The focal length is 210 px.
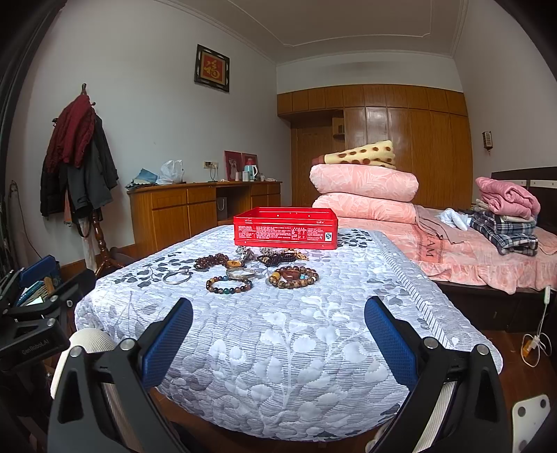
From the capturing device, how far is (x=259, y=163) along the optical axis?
3.513 m

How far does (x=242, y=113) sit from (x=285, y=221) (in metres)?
3.165

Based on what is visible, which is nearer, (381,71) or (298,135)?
(381,71)

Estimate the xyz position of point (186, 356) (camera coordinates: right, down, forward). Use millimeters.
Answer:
(-95, 123, 181)

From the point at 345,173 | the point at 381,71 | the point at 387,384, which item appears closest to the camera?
the point at 387,384

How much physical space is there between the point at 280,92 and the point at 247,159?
1857mm

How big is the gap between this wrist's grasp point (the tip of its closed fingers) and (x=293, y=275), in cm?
20.4

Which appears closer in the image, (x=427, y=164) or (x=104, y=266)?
(x=104, y=266)

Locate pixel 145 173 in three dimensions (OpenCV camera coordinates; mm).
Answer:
(-1262, -604, 1679)

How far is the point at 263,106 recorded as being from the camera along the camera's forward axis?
337.2cm

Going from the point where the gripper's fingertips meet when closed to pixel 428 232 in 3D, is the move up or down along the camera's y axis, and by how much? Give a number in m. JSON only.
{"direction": "up", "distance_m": 0.063}

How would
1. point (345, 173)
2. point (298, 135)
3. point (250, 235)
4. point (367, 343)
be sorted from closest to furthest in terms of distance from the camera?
point (367, 343), point (250, 235), point (345, 173), point (298, 135)

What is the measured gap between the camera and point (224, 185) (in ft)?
7.156

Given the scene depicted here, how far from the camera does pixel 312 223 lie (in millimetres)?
464

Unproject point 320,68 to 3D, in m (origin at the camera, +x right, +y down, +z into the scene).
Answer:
(0.815, -3.264, 3.136)

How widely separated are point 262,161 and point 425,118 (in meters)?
2.983

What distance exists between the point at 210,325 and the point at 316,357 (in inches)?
4.49

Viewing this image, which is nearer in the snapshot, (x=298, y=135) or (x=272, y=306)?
(x=272, y=306)

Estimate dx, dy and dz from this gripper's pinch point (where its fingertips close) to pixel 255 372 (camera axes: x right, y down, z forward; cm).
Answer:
(-2.3, 8.9, 4.1)

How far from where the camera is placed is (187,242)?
21.01 inches

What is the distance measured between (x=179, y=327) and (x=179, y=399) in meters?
0.194

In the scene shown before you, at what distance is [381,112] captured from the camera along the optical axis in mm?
2871

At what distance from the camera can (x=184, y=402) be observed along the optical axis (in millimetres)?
184

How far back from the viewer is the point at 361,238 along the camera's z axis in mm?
556

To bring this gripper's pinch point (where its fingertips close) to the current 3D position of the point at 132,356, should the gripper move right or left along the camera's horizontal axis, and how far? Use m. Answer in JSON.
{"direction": "left", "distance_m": 0.055}

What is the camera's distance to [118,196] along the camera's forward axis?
1567 millimetres

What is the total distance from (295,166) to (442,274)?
161.37 inches
